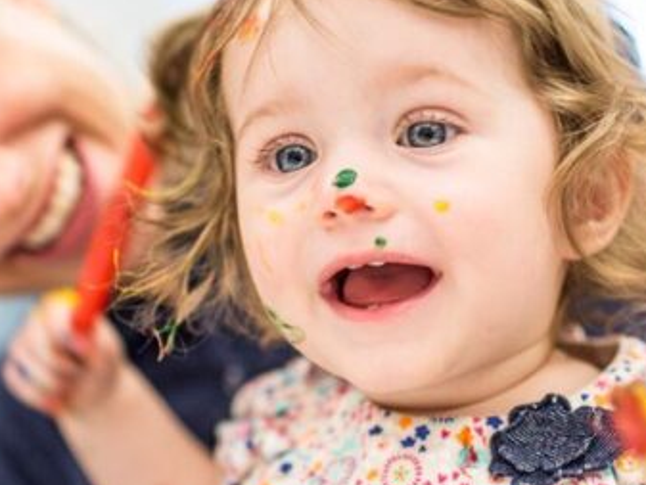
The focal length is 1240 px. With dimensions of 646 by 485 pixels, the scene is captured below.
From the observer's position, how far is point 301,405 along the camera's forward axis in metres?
0.63

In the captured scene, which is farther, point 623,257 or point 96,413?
point 96,413

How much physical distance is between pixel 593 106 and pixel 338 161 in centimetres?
11

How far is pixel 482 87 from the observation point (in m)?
0.49

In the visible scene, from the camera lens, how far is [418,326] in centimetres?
47

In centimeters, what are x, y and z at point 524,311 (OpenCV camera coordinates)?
(8, 3, 51)

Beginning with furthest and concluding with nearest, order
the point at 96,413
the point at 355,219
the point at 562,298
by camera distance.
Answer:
the point at 96,413 → the point at 562,298 → the point at 355,219

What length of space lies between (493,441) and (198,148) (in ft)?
0.70

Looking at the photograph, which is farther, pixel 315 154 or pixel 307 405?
pixel 307 405

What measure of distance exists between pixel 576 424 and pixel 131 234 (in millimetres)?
279

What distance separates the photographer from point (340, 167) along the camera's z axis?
0.47 metres

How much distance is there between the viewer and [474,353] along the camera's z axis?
19.5 inches

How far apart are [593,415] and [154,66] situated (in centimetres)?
32

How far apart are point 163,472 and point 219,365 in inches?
4.0

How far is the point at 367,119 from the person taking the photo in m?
0.48

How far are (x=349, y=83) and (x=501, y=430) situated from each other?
0.16 metres

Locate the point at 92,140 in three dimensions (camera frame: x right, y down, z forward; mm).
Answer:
(-158, -70, 859)

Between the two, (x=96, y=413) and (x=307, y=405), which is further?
(x=96, y=413)

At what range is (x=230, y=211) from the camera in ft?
1.87

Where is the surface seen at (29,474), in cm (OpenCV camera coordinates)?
(-23, 18, 96)

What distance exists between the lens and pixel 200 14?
0.67 m

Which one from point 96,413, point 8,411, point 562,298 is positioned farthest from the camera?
point 8,411

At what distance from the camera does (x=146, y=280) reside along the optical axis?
1.99 ft
